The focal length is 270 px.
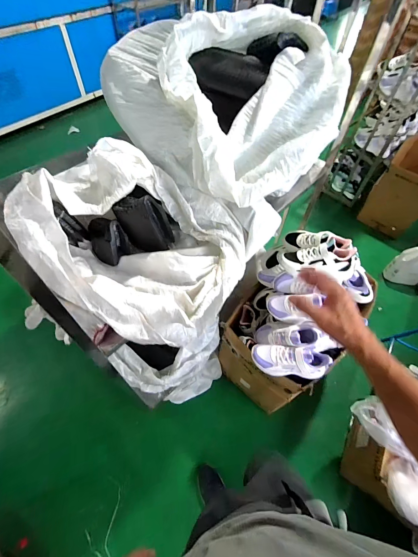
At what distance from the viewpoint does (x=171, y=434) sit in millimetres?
1306

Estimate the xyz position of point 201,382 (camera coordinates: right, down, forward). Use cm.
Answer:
(-3.7, 53.9, 139.9)

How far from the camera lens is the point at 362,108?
5.491 ft

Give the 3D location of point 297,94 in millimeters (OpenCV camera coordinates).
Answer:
(225, -468, 687)

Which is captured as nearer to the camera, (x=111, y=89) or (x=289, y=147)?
(x=289, y=147)

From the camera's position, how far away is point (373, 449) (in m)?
1.033

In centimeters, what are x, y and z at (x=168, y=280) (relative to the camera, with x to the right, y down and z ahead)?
(-11.0, 0.6, 73.5)

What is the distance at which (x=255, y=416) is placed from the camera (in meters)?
1.375

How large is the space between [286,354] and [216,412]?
62.6 centimetres

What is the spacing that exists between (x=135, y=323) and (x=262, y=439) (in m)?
1.093

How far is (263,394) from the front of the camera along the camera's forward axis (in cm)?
118.4

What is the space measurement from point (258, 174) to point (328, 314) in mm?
441

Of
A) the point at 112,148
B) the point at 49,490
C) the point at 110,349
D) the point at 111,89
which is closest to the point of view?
the point at 110,349

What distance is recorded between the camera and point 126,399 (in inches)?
52.77

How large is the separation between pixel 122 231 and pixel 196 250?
206 mm

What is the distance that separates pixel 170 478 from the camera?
124.0cm

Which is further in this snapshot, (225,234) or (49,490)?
(49,490)

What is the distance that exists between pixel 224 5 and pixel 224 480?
1.959 m

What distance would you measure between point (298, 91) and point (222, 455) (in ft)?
4.735

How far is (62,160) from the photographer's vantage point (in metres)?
1.130

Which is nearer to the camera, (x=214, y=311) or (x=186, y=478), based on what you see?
(x=214, y=311)

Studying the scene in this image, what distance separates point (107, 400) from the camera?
4.365 feet

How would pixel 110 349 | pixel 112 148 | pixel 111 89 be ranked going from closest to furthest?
pixel 110 349 → pixel 112 148 → pixel 111 89
